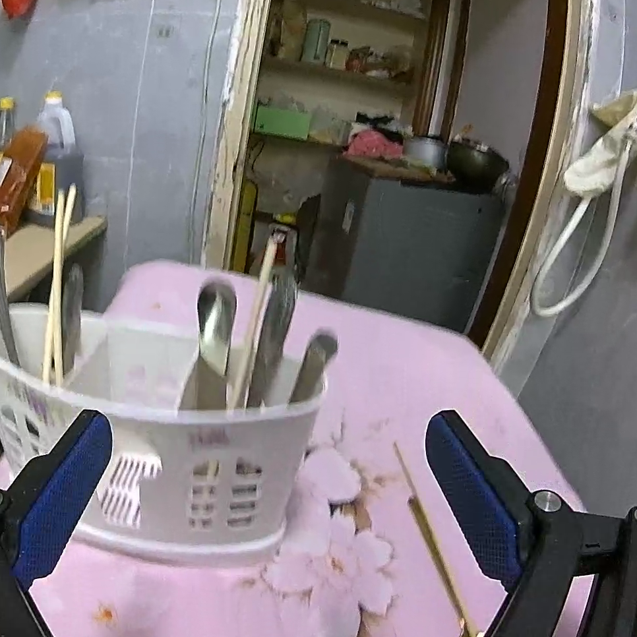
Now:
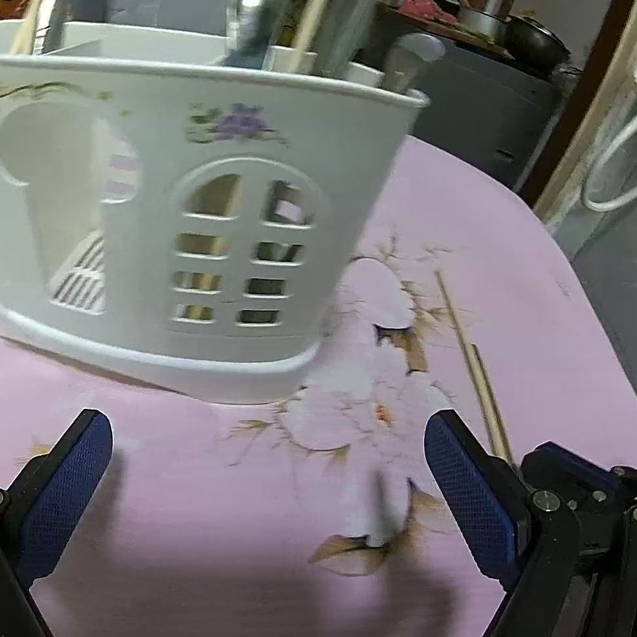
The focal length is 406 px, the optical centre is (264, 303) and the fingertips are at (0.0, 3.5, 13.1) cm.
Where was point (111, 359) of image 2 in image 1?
[145, 550]
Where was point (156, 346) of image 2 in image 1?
[175, 540]
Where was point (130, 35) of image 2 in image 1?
[128, 331]
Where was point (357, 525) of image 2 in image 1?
out of view
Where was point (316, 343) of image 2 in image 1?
[283, 524]
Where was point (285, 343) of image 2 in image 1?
[260, 532]
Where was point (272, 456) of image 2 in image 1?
[259, 601]
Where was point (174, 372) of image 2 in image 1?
[189, 555]
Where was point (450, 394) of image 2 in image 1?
[392, 541]
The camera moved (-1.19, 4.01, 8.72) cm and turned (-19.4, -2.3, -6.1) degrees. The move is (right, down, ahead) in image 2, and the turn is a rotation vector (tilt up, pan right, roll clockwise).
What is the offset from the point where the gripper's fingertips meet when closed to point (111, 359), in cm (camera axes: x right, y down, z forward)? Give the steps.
Match in image 1: (145, 550)
Lens distortion: too large to triangulate
Depth by eye ≈ 14.8 cm
Right of the camera ≈ -5.9 cm
Down from the camera ≈ 2.2 cm
From the fingertips = (right, down, depth) - fingertips = (-5.9, 2.2, 14.8) - (0.0, 3.5, 13.1) = (-5.9, -1.3, 1.7) cm
If I closed now, would that point be between the fingertips? no
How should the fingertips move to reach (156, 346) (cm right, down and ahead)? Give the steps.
Match in image 1: (175, 540)
Lens distortion: too large to triangulate
Depth by eye ≈ 14.4 cm
Right of the camera = (x - centre x) * depth / focal length = (156 - 264) * 14.4 / 406 = -3.8 cm
Down from the camera = (y - centre y) * depth / focal length = (346 - 303) * 14.4 / 406 = 1.5 cm
From the fingertips = (right, down, depth) - fingertips = (-3.8, 1.5, 14.4) - (0.0, 3.5, 13.1) = (-3.8, -2.0, 1.3) cm
If I closed now, would that point be between the fingertips? no
